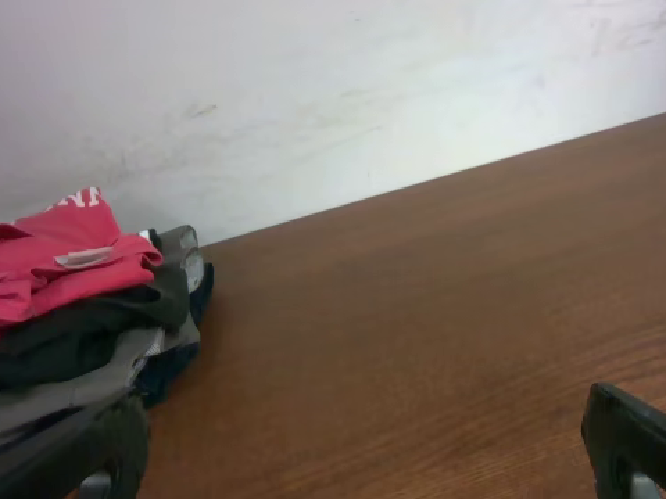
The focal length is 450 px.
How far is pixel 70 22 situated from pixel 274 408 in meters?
0.453

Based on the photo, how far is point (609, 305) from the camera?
33.7 centimetres

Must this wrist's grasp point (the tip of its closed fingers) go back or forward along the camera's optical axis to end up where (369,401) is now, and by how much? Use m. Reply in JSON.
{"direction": "forward", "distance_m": 0.223}

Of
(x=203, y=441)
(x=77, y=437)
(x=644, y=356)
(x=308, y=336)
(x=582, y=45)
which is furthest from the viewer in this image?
(x=582, y=45)

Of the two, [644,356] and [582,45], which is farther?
[582,45]

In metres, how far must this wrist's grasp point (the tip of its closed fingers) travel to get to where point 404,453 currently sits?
0.206

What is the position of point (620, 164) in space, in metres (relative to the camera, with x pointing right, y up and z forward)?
(0.361, 0.107, 0.536)

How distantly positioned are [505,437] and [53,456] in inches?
10.14

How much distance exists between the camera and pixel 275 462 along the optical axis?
296 mm

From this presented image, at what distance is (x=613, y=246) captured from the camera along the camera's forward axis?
0.399m

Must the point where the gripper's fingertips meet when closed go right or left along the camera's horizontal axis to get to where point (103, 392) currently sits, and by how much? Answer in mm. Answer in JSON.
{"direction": "left", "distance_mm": 163}

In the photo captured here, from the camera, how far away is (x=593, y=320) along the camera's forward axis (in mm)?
327

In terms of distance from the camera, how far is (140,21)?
501mm

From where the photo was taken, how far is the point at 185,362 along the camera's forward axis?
398 mm

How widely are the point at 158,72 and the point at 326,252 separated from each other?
279mm

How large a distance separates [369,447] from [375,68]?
445 millimetres

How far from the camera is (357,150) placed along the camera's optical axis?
1.974 feet

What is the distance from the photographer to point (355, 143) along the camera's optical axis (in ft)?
1.957

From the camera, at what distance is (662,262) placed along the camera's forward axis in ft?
1.193

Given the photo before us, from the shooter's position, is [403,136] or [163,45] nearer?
[163,45]

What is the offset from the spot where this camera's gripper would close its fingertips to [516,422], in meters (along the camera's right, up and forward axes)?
(0.108, -0.074, 0.178)

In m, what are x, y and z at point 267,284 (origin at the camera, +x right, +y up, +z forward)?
(-0.070, -0.038, 0.492)

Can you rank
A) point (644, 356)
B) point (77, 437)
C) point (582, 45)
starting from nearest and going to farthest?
1. point (77, 437)
2. point (644, 356)
3. point (582, 45)

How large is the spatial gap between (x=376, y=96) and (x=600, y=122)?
347 millimetres

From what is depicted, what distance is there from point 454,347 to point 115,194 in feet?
1.496

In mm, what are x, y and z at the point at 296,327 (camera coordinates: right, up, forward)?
(-33, -71, 414)

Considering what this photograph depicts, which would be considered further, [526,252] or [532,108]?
[532,108]
